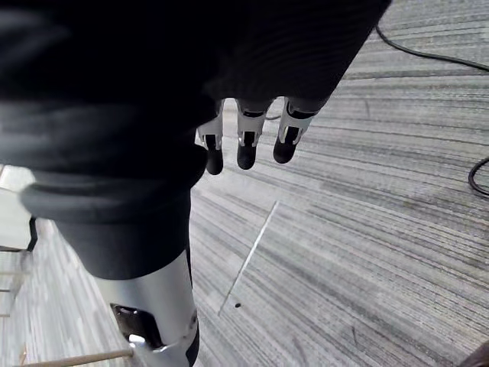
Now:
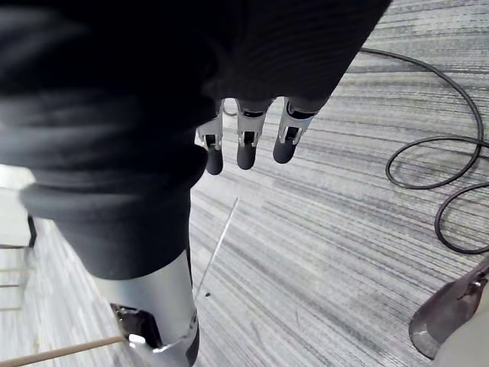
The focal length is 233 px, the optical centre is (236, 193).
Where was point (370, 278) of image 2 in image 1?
[448, 290]
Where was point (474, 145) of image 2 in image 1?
out of view
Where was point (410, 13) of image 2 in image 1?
[476, 22]
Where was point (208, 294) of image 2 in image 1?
[238, 305]
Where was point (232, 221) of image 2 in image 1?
[270, 225]
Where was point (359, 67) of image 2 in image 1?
[421, 71]
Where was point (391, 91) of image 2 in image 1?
[461, 93]
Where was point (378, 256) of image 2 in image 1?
[458, 265]
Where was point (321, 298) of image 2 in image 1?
[386, 313]
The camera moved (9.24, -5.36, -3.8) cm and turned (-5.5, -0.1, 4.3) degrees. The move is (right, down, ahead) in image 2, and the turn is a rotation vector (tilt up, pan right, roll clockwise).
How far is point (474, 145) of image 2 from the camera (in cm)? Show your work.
Match in image 1: out of view, so can't triangulate
Depth by eye ≈ 31.6 cm
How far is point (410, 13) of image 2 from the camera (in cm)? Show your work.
Match in image 1: (476, 22)
Lens distortion: too large to triangulate
Depth by eye ≈ 39.5 cm
